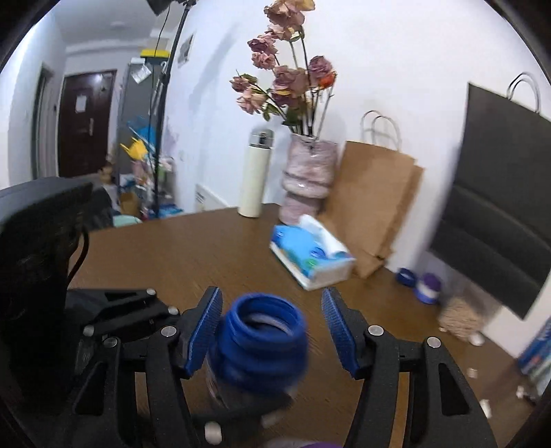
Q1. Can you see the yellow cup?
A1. No.

Q2. Where in the image do you see any cup, and how far from the camera (in inches)?
A2. (262, 345), 3.6 inches

